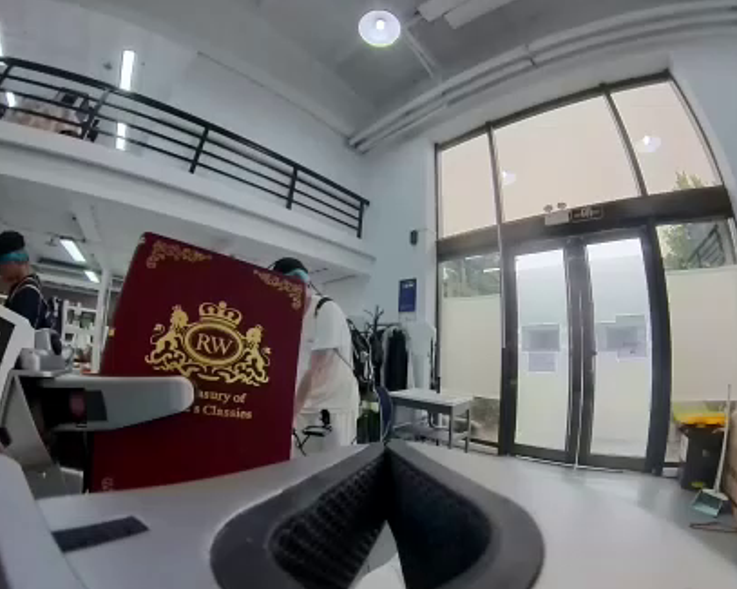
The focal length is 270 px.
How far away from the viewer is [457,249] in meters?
3.63

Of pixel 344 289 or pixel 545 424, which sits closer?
pixel 545 424

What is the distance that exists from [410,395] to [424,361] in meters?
0.67

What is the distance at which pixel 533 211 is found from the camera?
3.00 m

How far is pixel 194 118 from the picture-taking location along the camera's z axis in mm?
2782

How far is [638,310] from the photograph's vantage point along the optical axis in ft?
6.52

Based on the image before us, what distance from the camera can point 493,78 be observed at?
3011 millimetres

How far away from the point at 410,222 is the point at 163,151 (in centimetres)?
330.7

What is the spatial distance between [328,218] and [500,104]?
10.013 ft

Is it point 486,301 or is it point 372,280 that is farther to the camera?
point 372,280

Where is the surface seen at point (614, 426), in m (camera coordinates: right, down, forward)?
(2.437, 1.292, 1.927)

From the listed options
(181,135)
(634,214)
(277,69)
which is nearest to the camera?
(634,214)

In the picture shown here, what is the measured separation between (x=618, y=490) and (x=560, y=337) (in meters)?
1.62

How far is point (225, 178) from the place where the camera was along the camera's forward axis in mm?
3130

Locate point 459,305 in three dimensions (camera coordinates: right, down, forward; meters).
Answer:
(1.211, 0.140, 3.527)

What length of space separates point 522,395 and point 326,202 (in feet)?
12.51

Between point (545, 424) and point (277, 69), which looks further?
point (277, 69)

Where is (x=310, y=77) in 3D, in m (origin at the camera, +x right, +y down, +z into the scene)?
(-1.042, -3.761, 4.053)

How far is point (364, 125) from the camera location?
4777mm

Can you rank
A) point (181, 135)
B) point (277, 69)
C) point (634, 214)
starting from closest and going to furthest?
point (634, 214) → point (181, 135) → point (277, 69)

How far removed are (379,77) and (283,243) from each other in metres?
3.57

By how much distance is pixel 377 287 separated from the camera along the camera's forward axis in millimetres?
4154

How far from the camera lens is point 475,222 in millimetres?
3562
